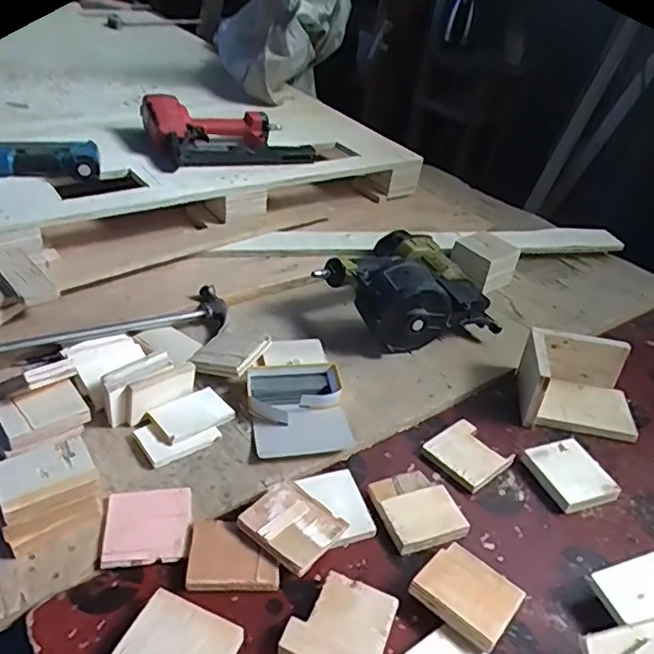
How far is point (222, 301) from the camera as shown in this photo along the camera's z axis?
0.94m

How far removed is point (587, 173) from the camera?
2078 mm

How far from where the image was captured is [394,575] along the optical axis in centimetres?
62.1

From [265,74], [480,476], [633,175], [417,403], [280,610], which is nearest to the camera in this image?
[280,610]

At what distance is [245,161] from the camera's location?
1154 millimetres

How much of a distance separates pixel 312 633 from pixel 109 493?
0.27 m

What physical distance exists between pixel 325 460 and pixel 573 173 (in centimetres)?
179.4

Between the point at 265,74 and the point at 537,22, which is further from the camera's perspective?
the point at 537,22

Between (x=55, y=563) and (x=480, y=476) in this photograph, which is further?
(x=480, y=476)

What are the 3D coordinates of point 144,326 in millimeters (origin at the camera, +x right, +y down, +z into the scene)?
(-260, -1, 843)

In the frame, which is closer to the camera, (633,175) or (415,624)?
(415,624)

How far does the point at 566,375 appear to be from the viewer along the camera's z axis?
0.88 metres

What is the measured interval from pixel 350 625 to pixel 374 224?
832 millimetres

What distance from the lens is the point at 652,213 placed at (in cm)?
194.7

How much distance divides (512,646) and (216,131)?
1066mm

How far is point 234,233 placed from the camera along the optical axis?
1.10 metres

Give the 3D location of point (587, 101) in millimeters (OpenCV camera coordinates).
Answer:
(906, -783, 2059)

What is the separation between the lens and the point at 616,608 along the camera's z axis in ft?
1.90

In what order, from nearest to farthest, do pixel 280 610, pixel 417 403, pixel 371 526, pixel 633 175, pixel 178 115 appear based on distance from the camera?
pixel 280 610 < pixel 371 526 < pixel 417 403 < pixel 178 115 < pixel 633 175

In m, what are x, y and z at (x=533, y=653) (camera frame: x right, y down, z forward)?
(0.198, 0.313, 0.568)

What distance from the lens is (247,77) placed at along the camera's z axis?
1.47 m

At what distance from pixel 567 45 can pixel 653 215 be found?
2.231ft

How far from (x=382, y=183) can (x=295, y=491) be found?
0.86 meters
